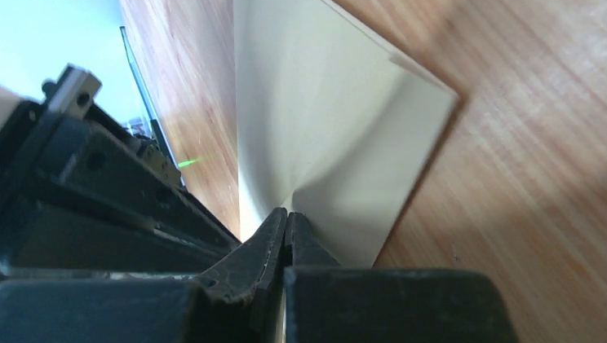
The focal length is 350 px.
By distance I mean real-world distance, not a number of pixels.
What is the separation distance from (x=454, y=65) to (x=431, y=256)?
0.046m

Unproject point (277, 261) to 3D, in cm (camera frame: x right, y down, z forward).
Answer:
(-0.7, 2.4, 9.1)

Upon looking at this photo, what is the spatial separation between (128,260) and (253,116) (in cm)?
8.1

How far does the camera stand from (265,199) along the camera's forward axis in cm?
18.4

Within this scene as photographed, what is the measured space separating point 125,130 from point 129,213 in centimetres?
5.0

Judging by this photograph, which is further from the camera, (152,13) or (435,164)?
(152,13)

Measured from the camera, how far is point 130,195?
0.428 ft

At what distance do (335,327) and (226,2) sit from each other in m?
0.157

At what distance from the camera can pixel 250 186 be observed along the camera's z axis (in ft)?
0.664

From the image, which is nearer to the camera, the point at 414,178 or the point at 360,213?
the point at 414,178

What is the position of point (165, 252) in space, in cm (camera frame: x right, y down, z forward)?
(-5.7, 3.3, 14.2)

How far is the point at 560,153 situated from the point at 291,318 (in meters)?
0.049

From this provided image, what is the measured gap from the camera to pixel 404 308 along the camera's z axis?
3.1cm

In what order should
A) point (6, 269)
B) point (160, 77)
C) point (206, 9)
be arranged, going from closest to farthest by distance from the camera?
point (6, 269)
point (206, 9)
point (160, 77)

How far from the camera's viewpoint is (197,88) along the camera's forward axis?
0.256 meters

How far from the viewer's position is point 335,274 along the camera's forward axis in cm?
3.4

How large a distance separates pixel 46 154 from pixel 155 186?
0.038 meters

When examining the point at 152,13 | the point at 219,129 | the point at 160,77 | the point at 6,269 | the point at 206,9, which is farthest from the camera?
the point at 160,77

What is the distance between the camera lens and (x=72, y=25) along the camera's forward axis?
23.91 inches

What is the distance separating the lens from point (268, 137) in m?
0.155

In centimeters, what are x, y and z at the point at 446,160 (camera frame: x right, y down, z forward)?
(3.0, -0.2, 7.3)

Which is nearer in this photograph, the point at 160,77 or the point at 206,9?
the point at 206,9

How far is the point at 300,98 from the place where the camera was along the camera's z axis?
0.393 feet
